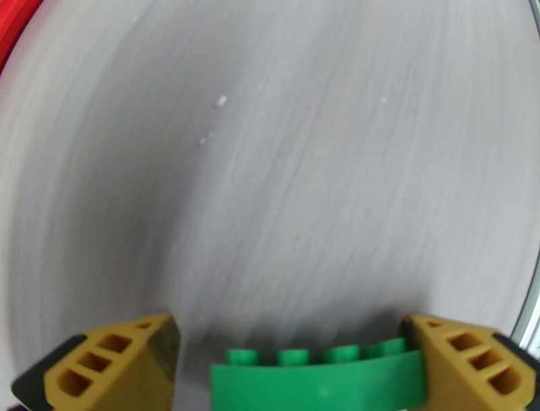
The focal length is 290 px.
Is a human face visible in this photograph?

No, a human face is not visible.

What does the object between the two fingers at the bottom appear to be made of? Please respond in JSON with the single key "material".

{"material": "plastic"}

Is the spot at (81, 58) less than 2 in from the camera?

no

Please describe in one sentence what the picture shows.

A green studded toy brick is positioned between two yellow and black gripper fingers in front of a smooth grey surface with faint streaks, and part of something red is visible in the upper left corner.

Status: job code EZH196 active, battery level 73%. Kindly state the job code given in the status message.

The job code is EZH196.

